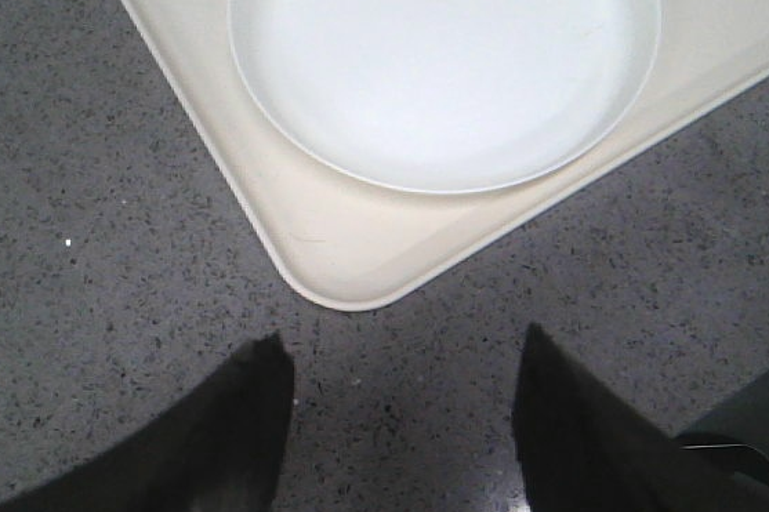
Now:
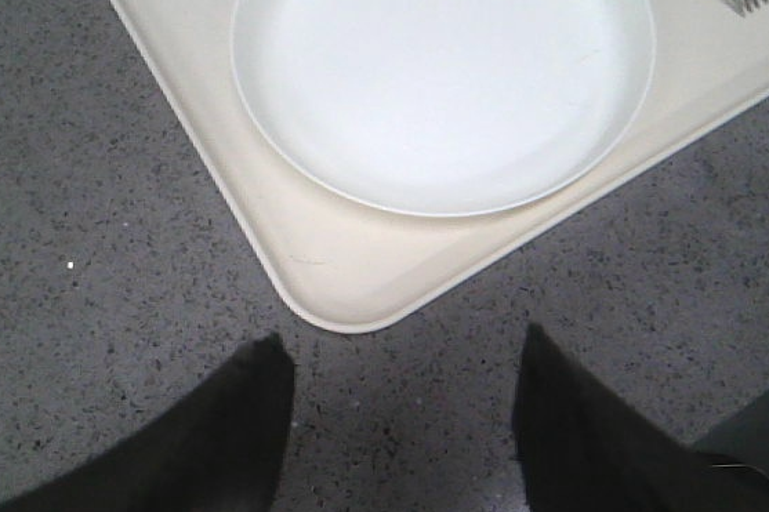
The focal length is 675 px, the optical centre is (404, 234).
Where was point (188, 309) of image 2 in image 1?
[187, 287]
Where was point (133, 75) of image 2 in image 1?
[130, 50]
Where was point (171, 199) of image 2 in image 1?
[170, 176]
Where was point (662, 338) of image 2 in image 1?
[664, 316]
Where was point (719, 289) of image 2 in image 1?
[723, 266]
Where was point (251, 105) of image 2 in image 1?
[250, 81]
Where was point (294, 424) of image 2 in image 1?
[295, 402]
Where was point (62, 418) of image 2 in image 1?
[62, 396]
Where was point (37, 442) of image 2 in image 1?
[37, 419]
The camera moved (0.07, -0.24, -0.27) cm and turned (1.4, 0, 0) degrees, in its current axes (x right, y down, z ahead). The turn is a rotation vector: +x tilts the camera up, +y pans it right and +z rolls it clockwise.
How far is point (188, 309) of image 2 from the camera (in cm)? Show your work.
In image 1: (187, 287)
Lens distortion: small
Without the rotation = (187, 287) rotated by (-1.4, 0, 0) degrees = (187, 304)
Parallax in y = 304 - 309 = -5 px, too small to triangulate
Depth ≈ 27.1 cm
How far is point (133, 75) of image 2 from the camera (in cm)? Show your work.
In image 1: (130, 50)
Lens distortion: small
Without the rotation = (130, 50) rotated by (-1.4, 0, 0) degrees = (132, 68)
Parallax in y = 68 - 75 = -7 px, too small to triangulate
Depth ≈ 31.6 cm
